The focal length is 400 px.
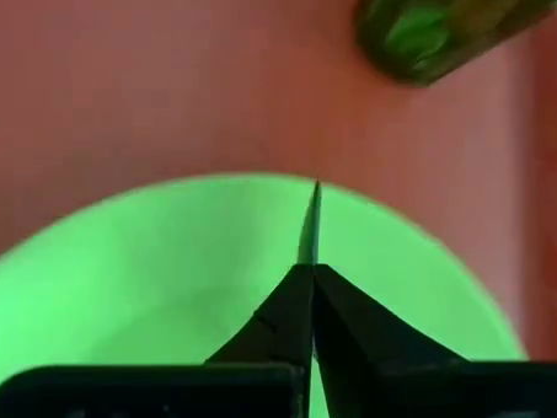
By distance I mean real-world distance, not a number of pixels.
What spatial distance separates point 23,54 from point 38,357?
118 mm

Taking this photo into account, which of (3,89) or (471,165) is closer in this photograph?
(3,89)

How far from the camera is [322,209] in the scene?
0.161m

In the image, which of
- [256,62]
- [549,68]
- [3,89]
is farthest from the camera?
[549,68]

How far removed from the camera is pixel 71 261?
129 millimetres

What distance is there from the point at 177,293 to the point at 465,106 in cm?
18.1

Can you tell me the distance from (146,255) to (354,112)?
0.121m

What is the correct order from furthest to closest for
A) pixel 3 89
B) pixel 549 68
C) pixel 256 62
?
pixel 549 68 > pixel 256 62 > pixel 3 89

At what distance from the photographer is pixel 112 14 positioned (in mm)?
174

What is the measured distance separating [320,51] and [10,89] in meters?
0.138

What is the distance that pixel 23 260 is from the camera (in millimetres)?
122

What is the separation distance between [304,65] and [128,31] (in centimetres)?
8.2

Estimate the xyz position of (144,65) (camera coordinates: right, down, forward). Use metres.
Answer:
(-0.058, -0.062, 0.173)

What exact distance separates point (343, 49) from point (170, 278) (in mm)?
142

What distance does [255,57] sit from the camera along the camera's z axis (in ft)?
0.621

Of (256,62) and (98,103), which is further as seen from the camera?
(256,62)

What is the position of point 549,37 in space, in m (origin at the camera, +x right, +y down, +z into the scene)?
(0.158, -0.100, 0.232)

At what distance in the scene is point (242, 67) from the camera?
18.6 cm

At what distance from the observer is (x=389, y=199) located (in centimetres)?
19.4

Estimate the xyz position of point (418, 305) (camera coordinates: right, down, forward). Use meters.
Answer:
(0.060, 0.041, 0.169)

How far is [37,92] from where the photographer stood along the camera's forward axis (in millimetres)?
158

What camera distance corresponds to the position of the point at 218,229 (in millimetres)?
150

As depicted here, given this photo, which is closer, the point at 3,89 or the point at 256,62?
the point at 3,89
